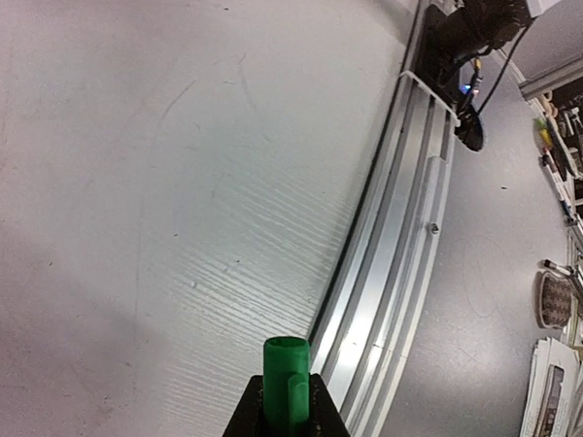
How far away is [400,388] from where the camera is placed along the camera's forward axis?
24.7 centimetres

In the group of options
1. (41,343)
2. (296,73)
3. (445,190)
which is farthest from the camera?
(445,190)

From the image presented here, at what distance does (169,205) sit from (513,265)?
41.4cm

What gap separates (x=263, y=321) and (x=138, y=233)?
103 millimetres

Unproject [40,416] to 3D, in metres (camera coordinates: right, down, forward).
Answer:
(-0.156, 0.123, 0.138)

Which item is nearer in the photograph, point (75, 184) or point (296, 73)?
point (75, 184)

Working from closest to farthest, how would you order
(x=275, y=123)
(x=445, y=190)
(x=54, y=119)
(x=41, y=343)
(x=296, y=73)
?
(x=41, y=343)
(x=54, y=119)
(x=275, y=123)
(x=296, y=73)
(x=445, y=190)

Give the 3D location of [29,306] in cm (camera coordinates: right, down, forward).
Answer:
(-15.9, 5.4, 15.3)

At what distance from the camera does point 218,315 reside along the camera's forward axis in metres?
0.207

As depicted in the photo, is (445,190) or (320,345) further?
(445,190)

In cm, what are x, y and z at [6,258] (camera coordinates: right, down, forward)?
(-17.6, 2.5, 15.0)

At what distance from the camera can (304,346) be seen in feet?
0.236

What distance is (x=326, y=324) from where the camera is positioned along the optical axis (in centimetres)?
23.4

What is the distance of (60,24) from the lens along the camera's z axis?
0.614 feet

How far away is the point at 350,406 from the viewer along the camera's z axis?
0.733 feet

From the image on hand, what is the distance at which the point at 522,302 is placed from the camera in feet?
1.207

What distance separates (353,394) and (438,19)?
1.648ft

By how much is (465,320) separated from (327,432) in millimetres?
301

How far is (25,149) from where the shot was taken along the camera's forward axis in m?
0.166

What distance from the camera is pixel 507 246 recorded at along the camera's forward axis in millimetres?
367

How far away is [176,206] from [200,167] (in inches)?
1.30

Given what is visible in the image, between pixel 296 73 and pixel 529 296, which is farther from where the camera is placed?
pixel 529 296

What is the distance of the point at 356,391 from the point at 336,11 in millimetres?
386
